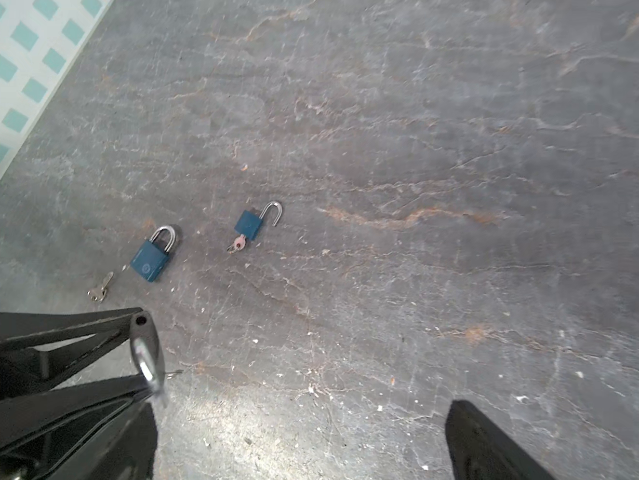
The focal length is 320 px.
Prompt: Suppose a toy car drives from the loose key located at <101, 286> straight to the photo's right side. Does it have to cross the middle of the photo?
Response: Yes.

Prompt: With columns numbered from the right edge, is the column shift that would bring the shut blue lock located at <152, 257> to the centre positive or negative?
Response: Negative.

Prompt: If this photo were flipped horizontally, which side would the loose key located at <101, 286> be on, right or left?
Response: Right.

